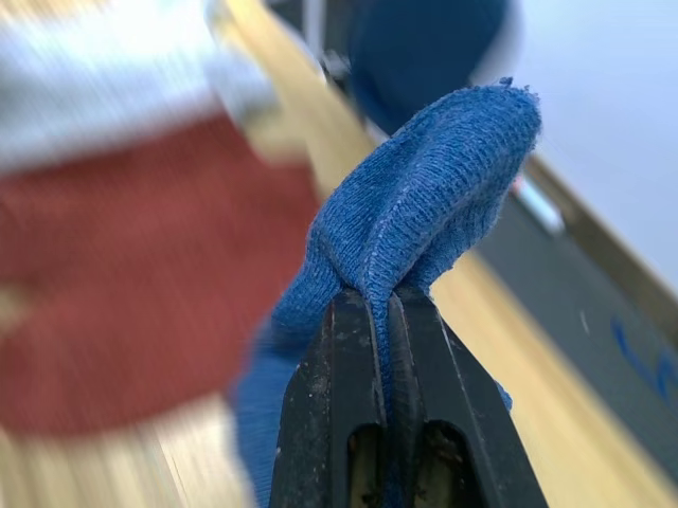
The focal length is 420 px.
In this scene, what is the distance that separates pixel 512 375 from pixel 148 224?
0.728ft

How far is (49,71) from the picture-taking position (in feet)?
0.894

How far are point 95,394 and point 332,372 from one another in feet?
0.598

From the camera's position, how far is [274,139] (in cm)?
29.0

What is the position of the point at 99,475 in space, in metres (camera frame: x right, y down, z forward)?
(-0.107, 0.100, 0.182)

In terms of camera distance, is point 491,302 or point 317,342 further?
point 491,302

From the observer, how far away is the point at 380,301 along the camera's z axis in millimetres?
86

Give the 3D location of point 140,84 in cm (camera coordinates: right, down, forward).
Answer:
(-13.8, -11.6, 28.6)

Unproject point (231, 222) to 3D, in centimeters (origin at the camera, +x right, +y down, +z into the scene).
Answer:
(-6.5, -1.7, 25.2)

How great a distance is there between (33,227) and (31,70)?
0.377ft

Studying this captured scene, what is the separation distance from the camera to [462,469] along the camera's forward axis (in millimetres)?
56

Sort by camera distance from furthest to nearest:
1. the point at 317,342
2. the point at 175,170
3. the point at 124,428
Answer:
the point at 175,170 > the point at 124,428 > the point at 317,342

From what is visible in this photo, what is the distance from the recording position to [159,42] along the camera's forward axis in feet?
1.021

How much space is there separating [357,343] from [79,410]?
0.608 ft

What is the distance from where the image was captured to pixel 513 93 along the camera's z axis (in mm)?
90

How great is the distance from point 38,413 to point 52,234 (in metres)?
0.096

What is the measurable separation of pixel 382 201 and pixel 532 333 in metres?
0.178

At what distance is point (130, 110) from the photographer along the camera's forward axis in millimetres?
273

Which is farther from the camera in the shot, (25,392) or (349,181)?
(25,392)

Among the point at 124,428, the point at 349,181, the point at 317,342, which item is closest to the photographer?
the point at 317,342

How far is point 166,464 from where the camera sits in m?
0.186

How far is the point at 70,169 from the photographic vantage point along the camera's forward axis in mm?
250

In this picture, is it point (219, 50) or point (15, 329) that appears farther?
point (219, 50)
